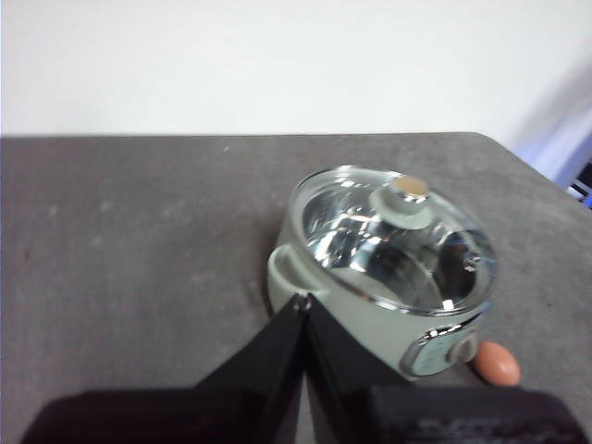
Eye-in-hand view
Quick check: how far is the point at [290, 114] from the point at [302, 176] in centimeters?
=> 17.7 cm.
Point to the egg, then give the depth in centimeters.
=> [497, 363], 49.0 cm
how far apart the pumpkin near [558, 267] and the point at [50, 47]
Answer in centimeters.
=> Not in view.
